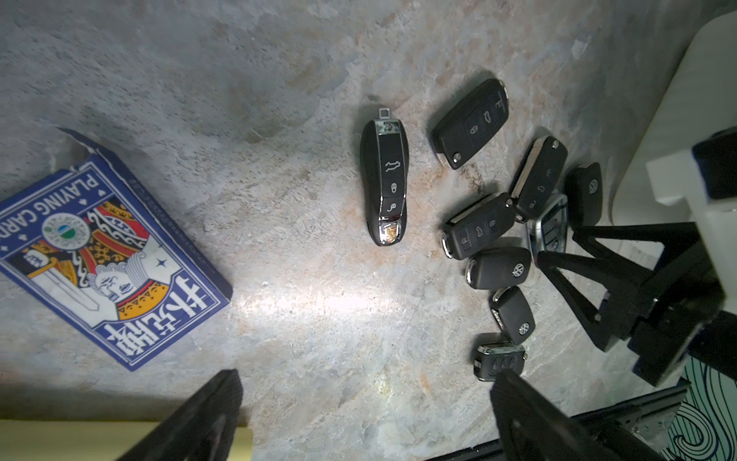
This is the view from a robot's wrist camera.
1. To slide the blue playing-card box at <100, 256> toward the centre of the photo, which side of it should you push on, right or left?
Left.
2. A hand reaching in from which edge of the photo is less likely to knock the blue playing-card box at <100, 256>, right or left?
Right.
